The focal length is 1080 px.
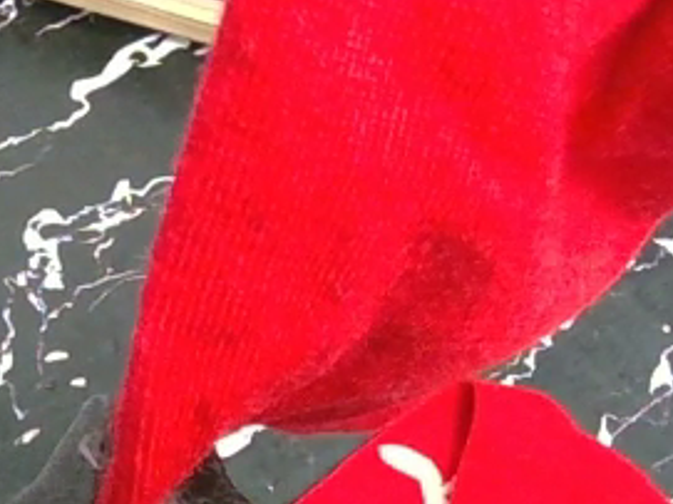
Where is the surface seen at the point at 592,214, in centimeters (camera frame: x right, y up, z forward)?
(2.1, 0.3, 9.3)

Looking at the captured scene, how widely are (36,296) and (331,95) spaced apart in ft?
0.96

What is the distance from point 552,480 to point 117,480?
0.891 ft

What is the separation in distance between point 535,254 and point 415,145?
17mm

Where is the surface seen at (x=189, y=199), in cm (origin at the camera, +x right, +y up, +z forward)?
(-1.1, 0.4, 7.7)

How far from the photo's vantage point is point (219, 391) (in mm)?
86

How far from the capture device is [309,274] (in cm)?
8.3

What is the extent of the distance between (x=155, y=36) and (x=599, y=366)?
0.671 ft

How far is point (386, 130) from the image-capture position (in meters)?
0.08

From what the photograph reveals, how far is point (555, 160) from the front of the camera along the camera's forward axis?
87 millimetres

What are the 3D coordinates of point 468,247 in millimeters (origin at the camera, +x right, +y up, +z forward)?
(10, 0, 88)

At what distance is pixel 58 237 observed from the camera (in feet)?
1.20

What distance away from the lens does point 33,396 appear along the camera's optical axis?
334 millimetres

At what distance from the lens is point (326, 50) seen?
2.94 inches

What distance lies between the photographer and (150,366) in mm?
83

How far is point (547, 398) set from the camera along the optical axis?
1.171ft

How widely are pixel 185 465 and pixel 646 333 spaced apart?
1.061ft
